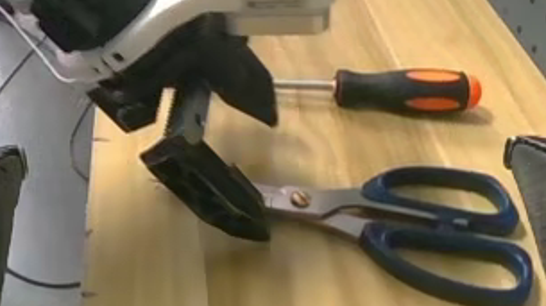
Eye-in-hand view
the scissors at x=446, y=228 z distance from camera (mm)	322
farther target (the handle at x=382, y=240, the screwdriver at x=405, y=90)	screwdriver
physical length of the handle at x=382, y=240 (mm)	71
